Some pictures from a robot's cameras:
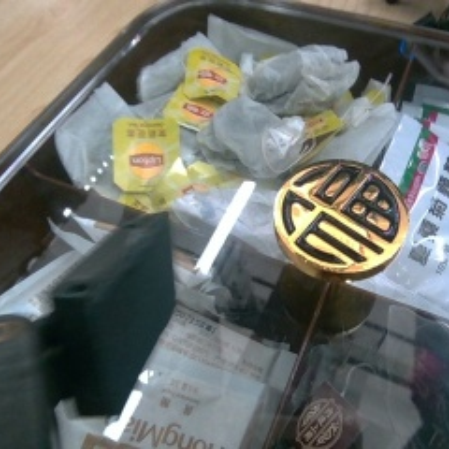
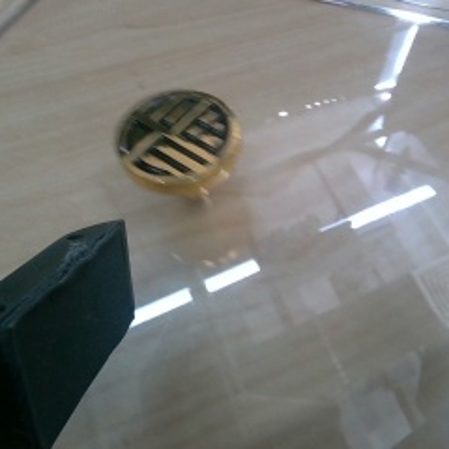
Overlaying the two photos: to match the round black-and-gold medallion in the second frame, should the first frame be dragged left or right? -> Left.
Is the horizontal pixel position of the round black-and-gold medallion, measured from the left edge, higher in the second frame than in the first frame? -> No.
